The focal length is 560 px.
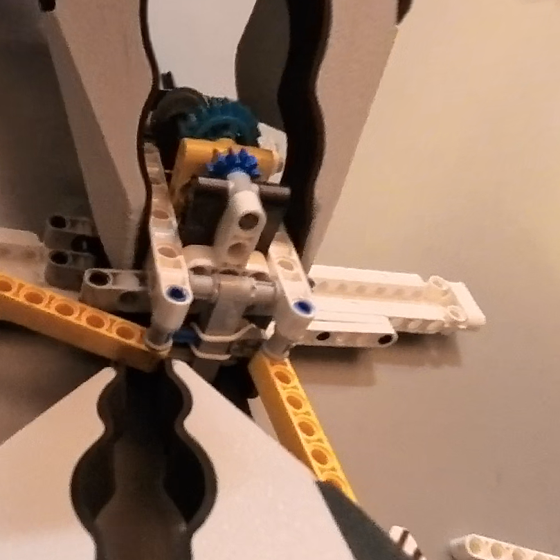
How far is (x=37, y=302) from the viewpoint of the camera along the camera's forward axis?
131 millimetres

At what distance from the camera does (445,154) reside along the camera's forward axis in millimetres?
307

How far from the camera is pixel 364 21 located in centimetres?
15.7

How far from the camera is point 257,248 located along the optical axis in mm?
151

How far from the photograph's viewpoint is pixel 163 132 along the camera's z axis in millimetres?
182

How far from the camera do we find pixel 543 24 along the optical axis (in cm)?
41.9
